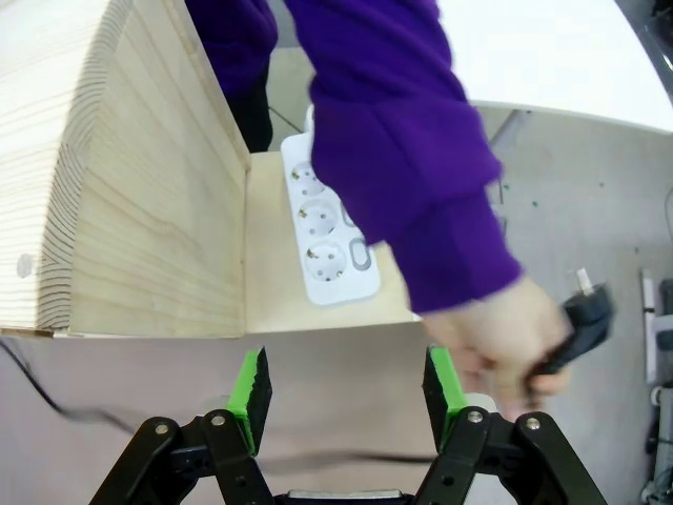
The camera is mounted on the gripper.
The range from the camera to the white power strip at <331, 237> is 350 millimeters.
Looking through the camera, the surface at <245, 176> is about 401 millimeters away.
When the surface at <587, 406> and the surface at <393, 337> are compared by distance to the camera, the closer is the surface at <393, 337>.
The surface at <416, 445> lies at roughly 396 millimeters from the camera.
